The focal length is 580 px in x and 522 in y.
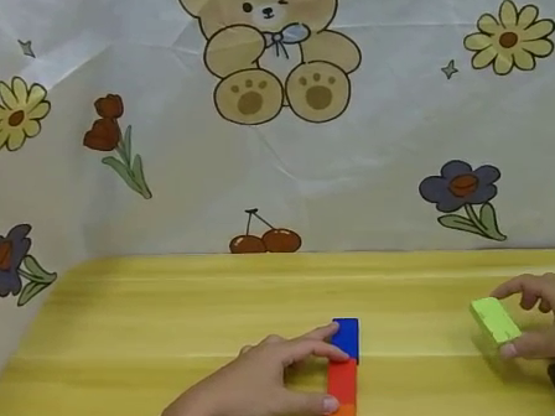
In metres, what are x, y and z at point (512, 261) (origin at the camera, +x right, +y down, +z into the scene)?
(0.309, 0.078, 0.741)

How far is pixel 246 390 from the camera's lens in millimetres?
553

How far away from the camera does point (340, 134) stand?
68.0 centimetres

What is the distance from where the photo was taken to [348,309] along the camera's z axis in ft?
2.266

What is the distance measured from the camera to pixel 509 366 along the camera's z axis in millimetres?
602

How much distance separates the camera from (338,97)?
656 mm

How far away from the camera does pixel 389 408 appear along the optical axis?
1.907ft

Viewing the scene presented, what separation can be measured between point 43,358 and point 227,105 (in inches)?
14.67

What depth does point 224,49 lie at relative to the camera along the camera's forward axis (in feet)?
2.008

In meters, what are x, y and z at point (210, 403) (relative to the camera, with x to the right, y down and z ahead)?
(-0.058, 0.195, 0.539)

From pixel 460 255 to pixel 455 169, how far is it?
0.144 metres

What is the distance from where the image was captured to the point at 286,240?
0.789m

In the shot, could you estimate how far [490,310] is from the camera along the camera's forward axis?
1.916 ft

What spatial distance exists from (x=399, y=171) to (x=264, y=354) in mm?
286

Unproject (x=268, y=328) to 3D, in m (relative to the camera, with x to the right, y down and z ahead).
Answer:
(-0.008, 0.152, 0.671)

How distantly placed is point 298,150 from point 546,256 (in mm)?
359
